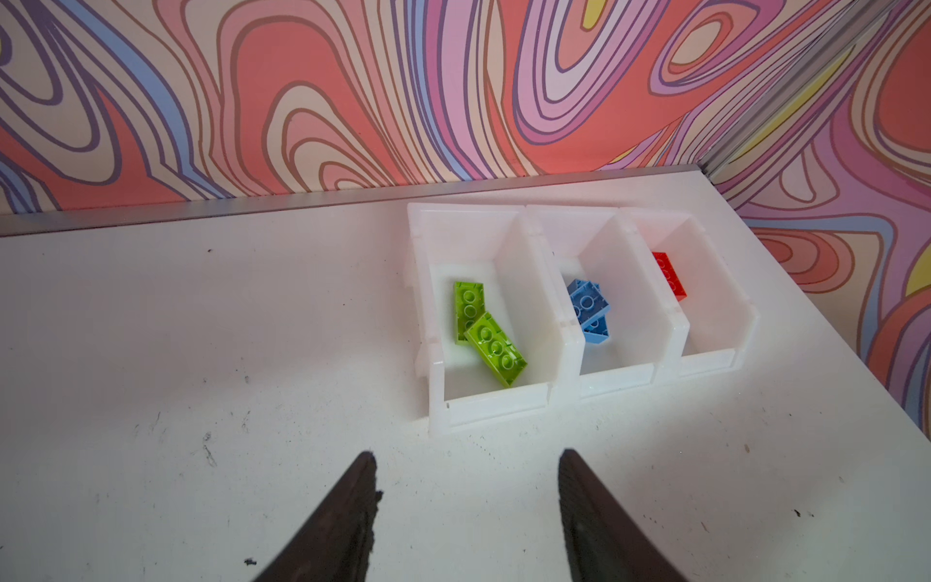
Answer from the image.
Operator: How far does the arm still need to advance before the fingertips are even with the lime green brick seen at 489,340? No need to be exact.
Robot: 19cm
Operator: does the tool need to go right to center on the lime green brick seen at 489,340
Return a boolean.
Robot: true
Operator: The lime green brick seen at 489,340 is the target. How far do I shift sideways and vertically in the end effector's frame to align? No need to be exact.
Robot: 2cm right; 10cm down
